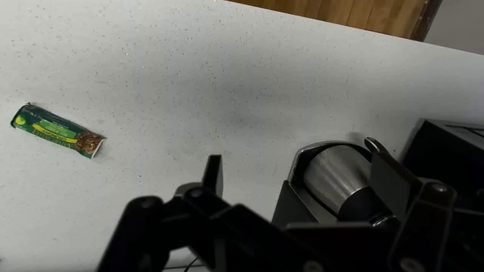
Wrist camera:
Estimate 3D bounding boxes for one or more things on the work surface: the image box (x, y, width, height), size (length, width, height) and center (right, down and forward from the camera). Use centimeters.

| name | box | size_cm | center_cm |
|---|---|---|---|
| green granola bar wrapper | [11, 103, 94, 56] | [12.6, 4.7, 2.7] | [-30.3, -1.0, 46.7] |

